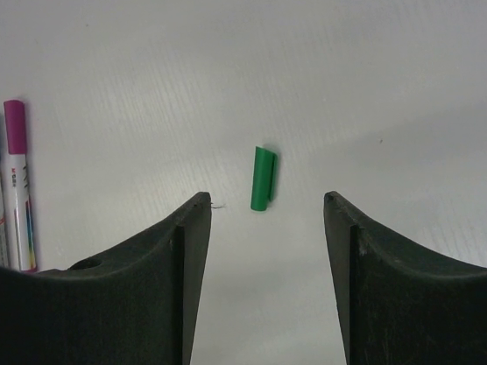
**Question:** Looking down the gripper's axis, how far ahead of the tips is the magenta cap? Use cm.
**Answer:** 11.2 centimetres.

